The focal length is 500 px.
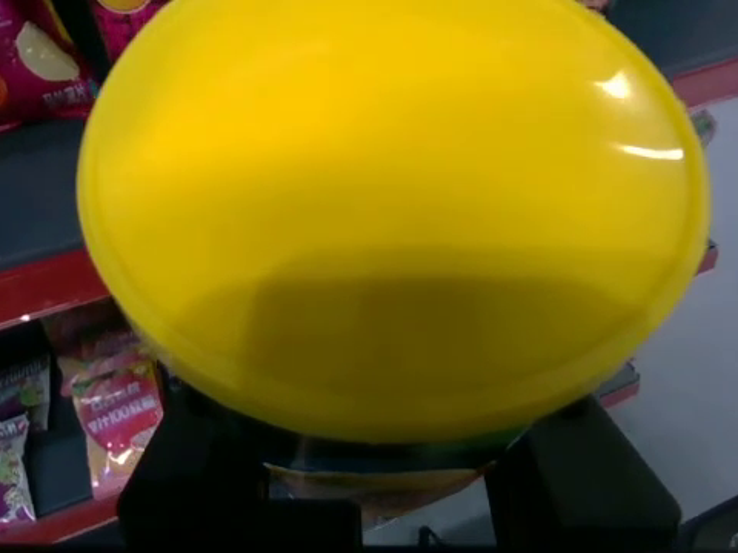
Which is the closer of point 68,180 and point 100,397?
point 68,180

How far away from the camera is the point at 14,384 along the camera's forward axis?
2.298 feet

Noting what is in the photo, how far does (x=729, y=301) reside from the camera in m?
1.580

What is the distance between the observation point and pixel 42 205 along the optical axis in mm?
364

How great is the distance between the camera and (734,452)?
4.302 feet

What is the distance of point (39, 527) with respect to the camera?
590mm

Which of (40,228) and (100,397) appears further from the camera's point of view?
(100,397)

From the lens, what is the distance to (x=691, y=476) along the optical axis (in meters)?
1.257

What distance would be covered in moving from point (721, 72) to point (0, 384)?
0.980 metres

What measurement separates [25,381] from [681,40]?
36.61 inches

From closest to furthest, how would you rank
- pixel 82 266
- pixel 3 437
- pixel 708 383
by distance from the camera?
pixel 82 266 < pixel 3 437 < pixel 708 383

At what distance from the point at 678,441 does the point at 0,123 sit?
152.2cm

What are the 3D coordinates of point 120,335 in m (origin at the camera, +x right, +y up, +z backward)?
(-0.387, -0.093, -0.746)

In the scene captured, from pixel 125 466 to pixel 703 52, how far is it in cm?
79.2

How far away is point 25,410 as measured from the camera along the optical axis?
672 millimetres

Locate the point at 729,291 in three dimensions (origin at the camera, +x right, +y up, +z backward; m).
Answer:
(1.095, -0.046, -1.603)

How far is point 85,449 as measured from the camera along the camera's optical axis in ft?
2.132
